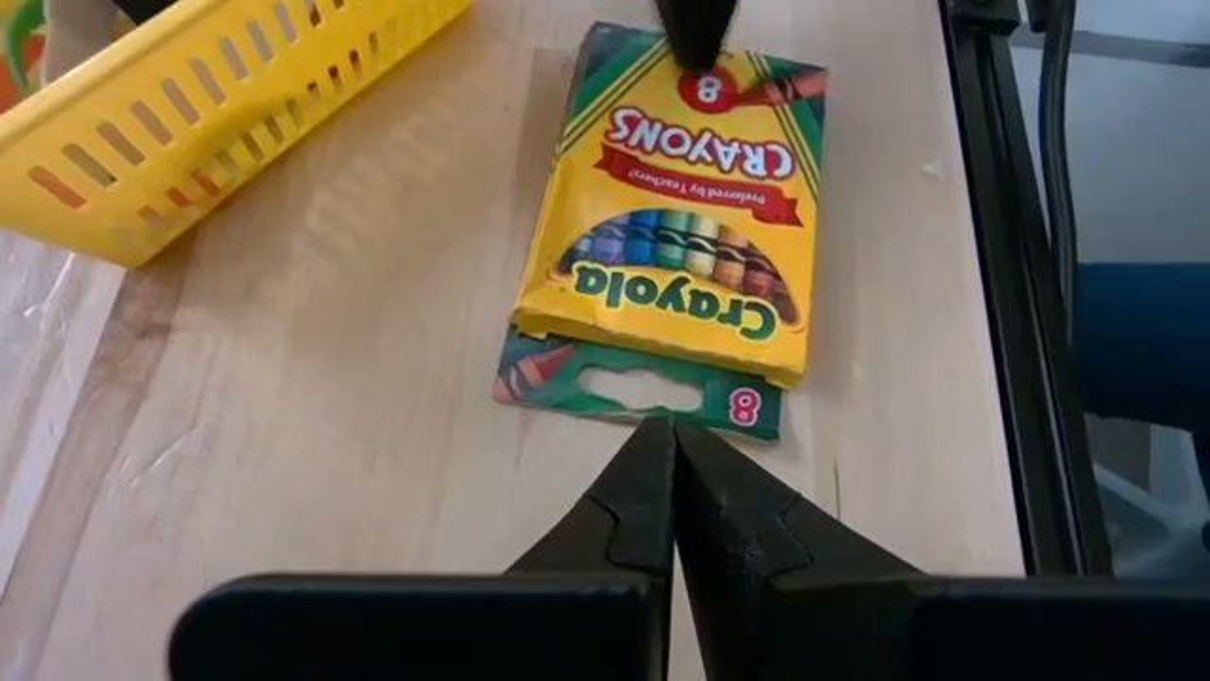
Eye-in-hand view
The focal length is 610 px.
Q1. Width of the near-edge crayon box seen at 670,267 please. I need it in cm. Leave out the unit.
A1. 7.2

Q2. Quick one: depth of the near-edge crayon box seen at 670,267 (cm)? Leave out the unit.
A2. 15.4

